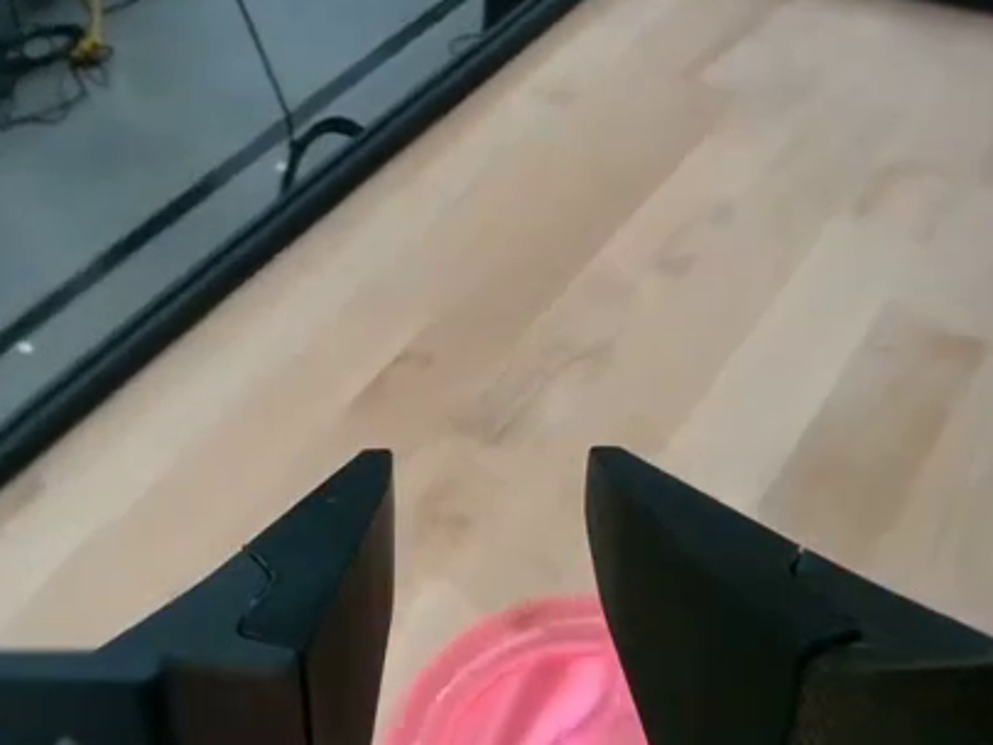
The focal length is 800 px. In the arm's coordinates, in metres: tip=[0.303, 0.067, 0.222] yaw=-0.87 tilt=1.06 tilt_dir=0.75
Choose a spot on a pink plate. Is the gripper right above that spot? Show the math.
Pink plate: pixel (516, 716)
Spot straight below the gripper: below the image
Gap right in the image: about 0.008 m
Gap up in the image: about 0.034 m
Image right, in the arm's axes = (cos(yaw), sin(yaw)) = (cos(-0.87), sin(-0.87)) = (0.645, -0.764)
Image up, in the arm's axes = (-sin(yaw), cos(yaw)) = (0.764, 0.645)
Move = gap right * image right + gap up * image up = 0.008 * (0.645, -0.764) + 0.034 * (0.764, 0.645) = (0.031, 0.016) m
Goal = tip + move = (0.303, 0.067) + (0.031, 0.016) = (0.334, 0.083) m
Distance to move = sqrt(0.031^2 + 0.016^2) = 0.035 m
Lined up (within 0.02 m)? 0.035 >= 0.02, so no
